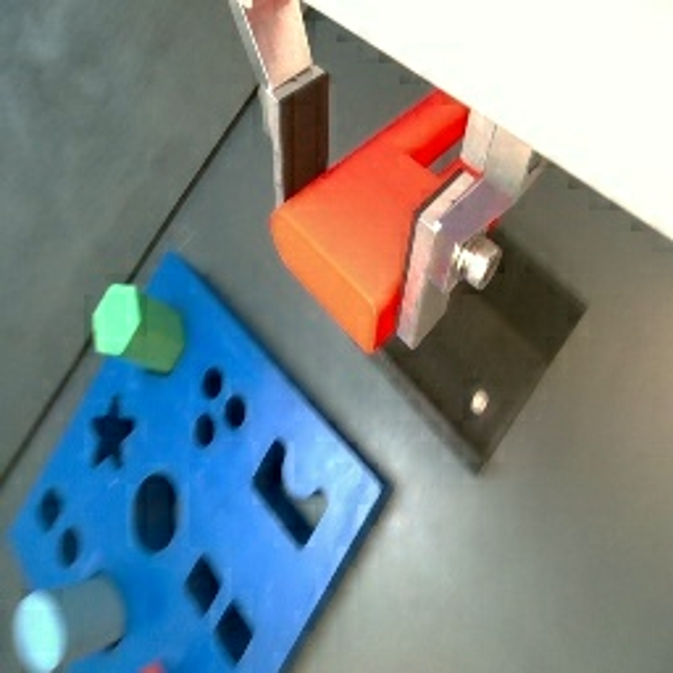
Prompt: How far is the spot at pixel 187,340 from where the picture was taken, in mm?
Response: approximately 321 mm

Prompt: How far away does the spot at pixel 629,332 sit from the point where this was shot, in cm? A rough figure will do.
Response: approximately 27 cm

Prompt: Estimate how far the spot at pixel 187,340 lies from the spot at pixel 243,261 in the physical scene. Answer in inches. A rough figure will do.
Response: approximately 3 in

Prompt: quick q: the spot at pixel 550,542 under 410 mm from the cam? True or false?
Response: true

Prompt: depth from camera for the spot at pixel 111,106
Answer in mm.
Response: approximately 369 mm

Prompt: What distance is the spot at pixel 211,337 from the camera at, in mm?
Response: approximately 315 mm

